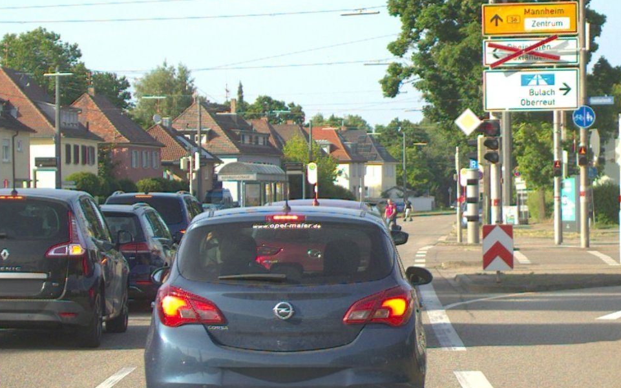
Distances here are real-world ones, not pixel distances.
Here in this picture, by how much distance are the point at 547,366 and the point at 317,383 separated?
7676mm

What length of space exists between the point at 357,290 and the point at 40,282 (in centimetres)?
986

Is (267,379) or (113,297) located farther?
(113,297)

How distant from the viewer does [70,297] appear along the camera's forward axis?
72.7 ft

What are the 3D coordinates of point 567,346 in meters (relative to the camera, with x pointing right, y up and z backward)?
(2.66, -1.58, -22.97)

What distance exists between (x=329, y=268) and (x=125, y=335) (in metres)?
11.9

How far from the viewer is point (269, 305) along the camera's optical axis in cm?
1283

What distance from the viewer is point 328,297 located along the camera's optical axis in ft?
42.0

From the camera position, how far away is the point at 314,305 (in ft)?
42.1

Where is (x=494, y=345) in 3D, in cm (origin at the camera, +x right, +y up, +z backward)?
(192, -157, -2306)

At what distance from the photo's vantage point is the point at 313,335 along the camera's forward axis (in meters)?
12.8

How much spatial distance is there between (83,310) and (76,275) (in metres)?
0.35

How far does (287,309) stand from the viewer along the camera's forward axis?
1284cm

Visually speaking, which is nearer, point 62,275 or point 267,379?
point 267,379

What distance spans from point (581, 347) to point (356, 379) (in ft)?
34.4

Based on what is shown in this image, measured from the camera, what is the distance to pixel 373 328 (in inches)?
504

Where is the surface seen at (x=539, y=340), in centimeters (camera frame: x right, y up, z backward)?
(248, -158, -2395)

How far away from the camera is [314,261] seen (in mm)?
12960

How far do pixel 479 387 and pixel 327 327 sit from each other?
5.46m

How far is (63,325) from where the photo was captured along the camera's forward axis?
2291 cm
